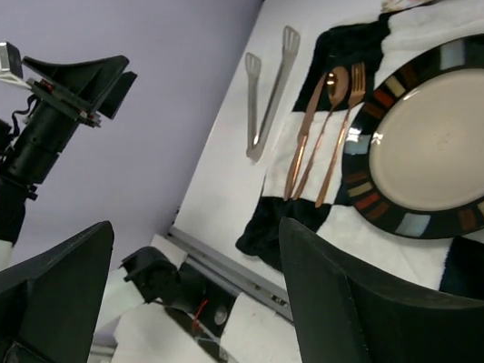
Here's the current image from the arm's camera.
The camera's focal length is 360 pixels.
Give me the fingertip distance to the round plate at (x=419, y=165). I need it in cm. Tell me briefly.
33.2 cm in a straight line.
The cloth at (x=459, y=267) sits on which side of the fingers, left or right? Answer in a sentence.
That's right.
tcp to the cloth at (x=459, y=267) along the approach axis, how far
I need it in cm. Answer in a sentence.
That'd be 6.5 cm.
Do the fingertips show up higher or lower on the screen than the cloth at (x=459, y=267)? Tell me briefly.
The fingertips are higher in the shot.
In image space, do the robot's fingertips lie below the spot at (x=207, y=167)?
Yes.
